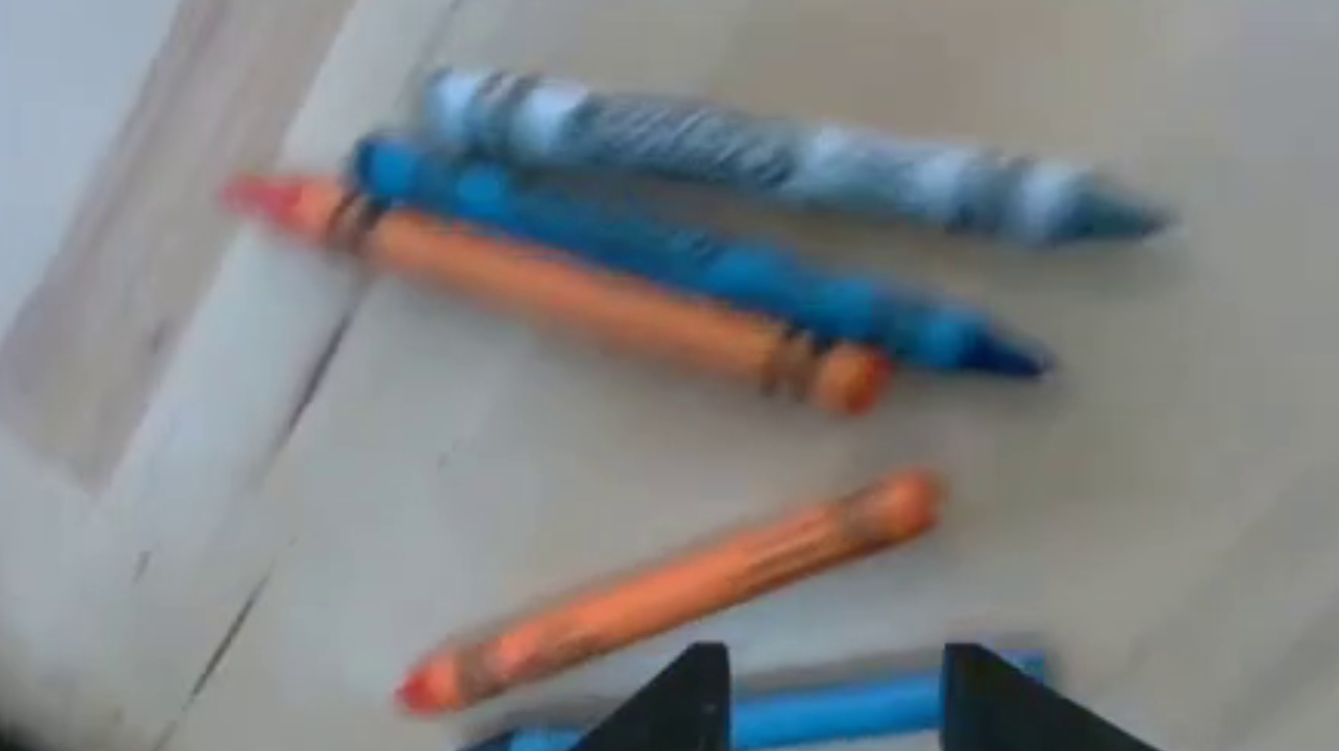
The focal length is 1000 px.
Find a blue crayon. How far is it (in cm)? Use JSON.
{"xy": [848, 309], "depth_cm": 12.2}
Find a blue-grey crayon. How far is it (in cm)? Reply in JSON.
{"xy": [534, 118], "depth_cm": 12.1}
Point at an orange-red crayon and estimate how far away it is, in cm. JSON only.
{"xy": [841, 530], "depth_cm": 13.3}
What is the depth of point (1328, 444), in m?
0.124
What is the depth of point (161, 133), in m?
0.136
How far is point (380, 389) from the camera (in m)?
0.142
